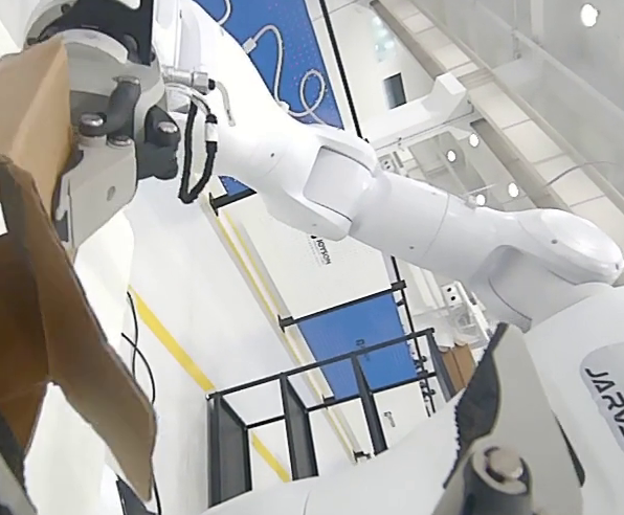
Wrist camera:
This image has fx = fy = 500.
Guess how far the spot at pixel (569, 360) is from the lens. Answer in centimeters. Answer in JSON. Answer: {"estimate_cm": 42.5}
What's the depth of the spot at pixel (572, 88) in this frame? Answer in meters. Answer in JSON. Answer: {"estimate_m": 4.797}
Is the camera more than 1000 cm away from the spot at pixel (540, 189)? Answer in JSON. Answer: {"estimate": false}
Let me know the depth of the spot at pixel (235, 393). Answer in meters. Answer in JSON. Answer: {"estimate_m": 2.599}
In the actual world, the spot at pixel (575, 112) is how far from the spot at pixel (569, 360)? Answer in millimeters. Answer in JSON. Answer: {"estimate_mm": 5125}
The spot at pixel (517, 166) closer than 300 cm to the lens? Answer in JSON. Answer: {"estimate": false}
